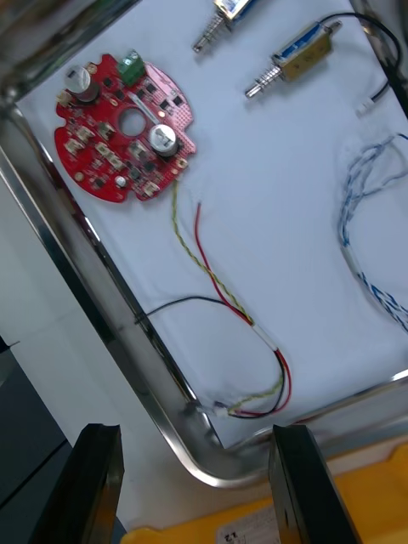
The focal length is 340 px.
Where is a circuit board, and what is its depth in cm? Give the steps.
Position in the image: (93, 144)
Edges: (73, 180), (172, 81)
Span in the image = sqrt((172 - 73)**2 + (180 - 81)**2) = 140 px
Real span ~ 9.0 cm
Depth = focal length * real span / span in the image = 340 * 9.0 / 140 = 21.9 cm
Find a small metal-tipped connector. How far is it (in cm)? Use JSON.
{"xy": [217, 23], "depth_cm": 19.1}
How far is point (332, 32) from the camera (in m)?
0.182
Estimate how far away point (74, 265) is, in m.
0.221
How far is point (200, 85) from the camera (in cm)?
21.0
